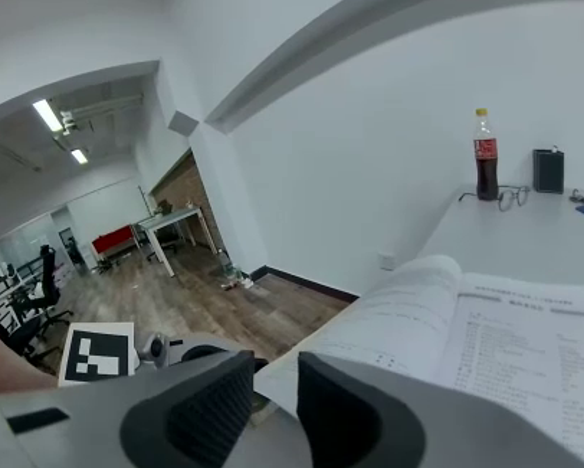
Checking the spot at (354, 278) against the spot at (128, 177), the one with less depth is the spot at (354, 278).
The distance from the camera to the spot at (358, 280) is 130 centimeters.
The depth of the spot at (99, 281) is 346 centimeters.
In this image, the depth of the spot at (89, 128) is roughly 333 centimeters.
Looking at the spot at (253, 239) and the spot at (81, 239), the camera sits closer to the spot at (253, 239).
